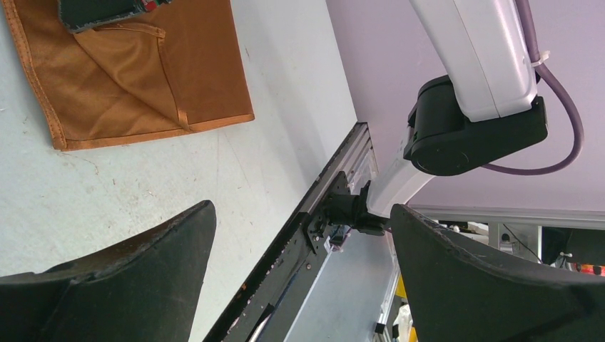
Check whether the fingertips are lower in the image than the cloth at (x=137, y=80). Yes.
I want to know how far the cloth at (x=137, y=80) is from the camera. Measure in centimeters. 30.9 cm.
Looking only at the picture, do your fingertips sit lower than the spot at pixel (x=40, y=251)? No.
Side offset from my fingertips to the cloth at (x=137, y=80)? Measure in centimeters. Left by 16.7 cm.
